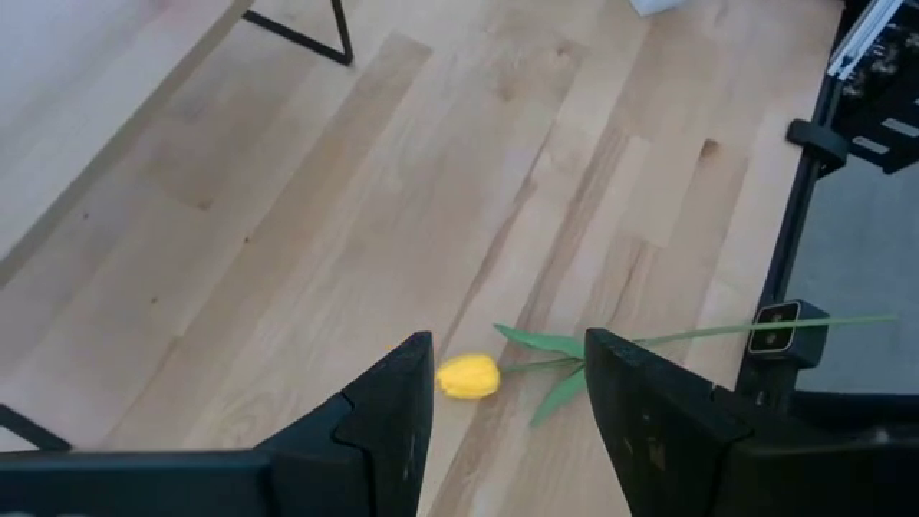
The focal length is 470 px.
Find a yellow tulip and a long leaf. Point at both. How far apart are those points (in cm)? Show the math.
Yellow tulip: pixel (467, 378), depth ≈ 34.2 cm
Long leaf: pixel (566, 345), depth ≈ 37.4 cm
Gap across the image ≈ 8.2 cm
Depth gap = 37.4 − 34.2 = 3.2 cm
Straight-line distance = √(gap across the image² + depth gap²) = √(8.2² + 3.2²) = 8.8 cm
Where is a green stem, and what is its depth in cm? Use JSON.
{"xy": [777, 325], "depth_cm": 35.2}
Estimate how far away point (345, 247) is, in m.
0.398
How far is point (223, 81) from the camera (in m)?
0.441
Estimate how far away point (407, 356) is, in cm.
9.0
